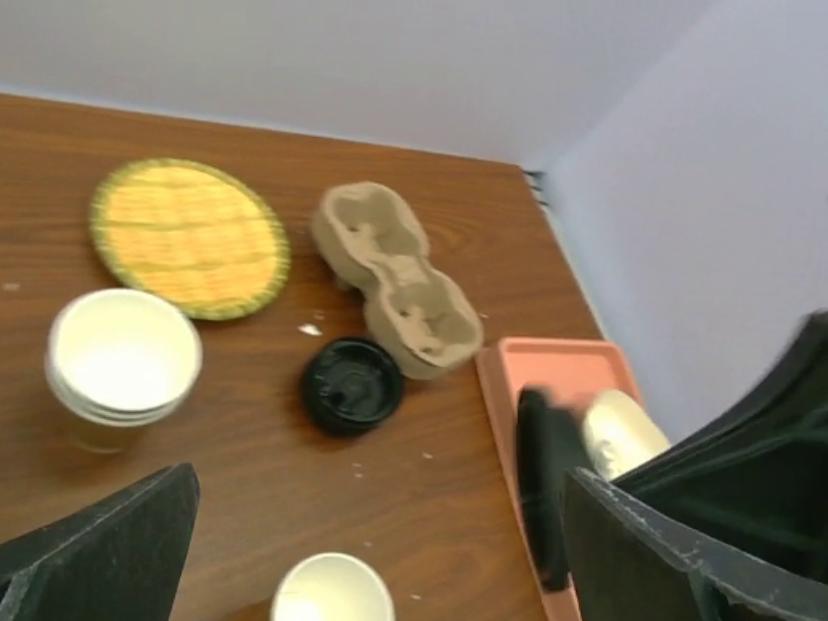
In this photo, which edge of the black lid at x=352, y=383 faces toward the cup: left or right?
left
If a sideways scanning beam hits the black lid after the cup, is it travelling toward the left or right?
right
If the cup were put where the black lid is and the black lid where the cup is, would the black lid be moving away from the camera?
no
